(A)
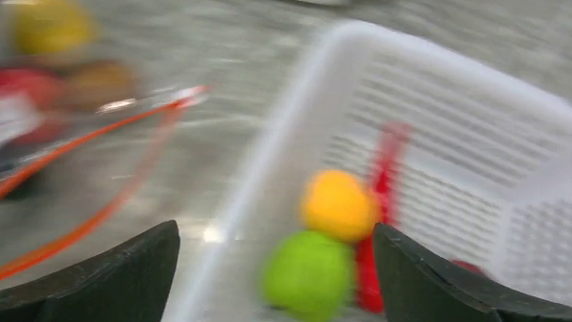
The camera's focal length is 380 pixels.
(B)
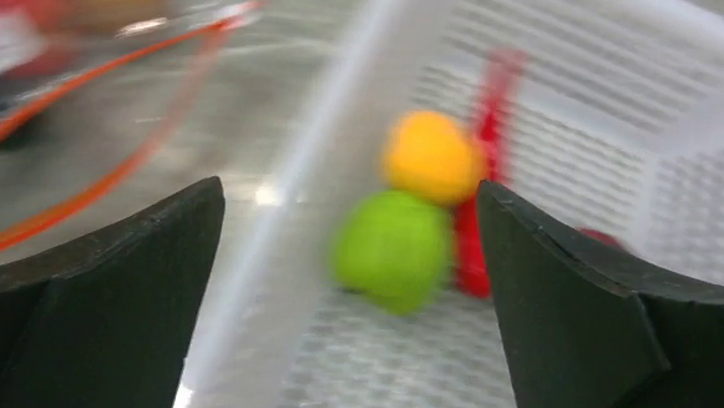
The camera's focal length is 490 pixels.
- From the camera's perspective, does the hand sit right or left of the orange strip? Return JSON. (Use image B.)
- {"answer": "right"}
